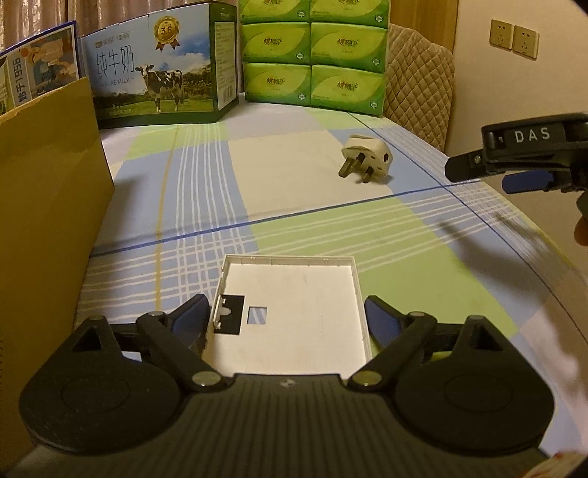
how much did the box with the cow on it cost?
Can't tell the price from a photo.
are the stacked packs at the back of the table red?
No, the stacked packs are green.
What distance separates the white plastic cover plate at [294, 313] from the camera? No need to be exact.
149 millimeters
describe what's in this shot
A black two-jaw gripper is at a flat white square plate over a checked tablecloth, with a small plug-like item, boxes and green packs further back and part of another black gripper at the right.
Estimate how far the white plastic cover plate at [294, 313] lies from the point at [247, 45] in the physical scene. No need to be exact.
478 millimeters
